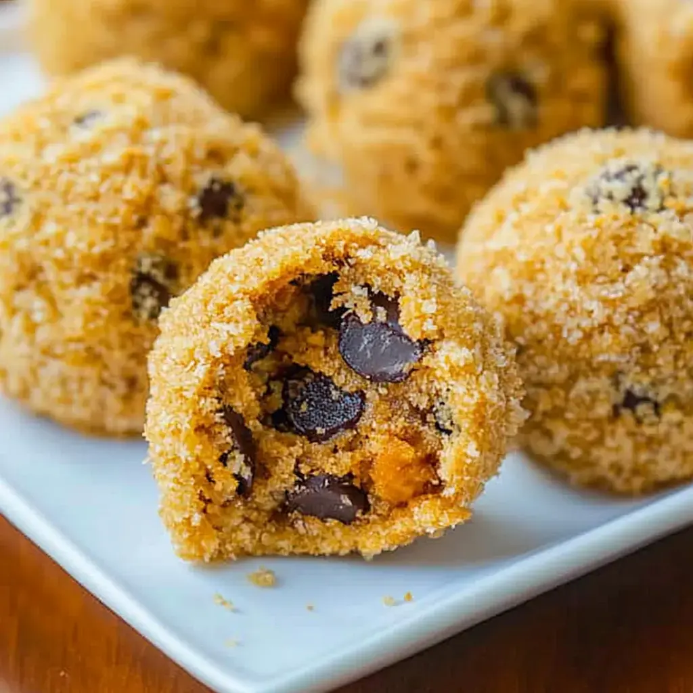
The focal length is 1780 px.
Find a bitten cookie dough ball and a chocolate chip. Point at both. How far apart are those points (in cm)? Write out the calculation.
Bitten cookie dough ball: at (326, 396), depth ≈ 18.3 cm
Chocolate chip: at (243, 449), depth ≈ 18.2 cm
Gap in the image plane ≈ 1.0 cm
Depth gap = 18.3 − 18.2 = 0.1 cm
Straight-line distance = √(gap in the image plane² + depth gap²) = √(1.0² + 0.1²) = 1.0 cm
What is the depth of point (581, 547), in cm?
17.9
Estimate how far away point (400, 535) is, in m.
0.182
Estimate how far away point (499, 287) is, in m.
0.195
